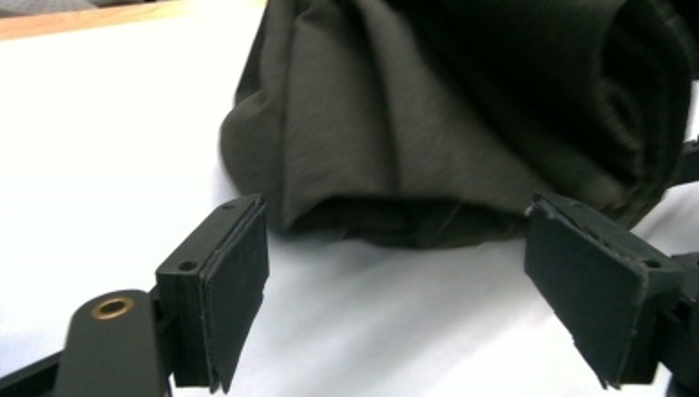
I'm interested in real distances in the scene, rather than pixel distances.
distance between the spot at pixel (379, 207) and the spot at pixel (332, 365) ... 2.9 inches
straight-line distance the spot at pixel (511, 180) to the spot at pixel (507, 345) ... 2.9 inches
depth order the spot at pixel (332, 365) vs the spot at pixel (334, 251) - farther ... The spot at pixel (334, 251)
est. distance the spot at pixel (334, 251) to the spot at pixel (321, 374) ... 2.4 inches
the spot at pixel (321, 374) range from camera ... 6.2 inches
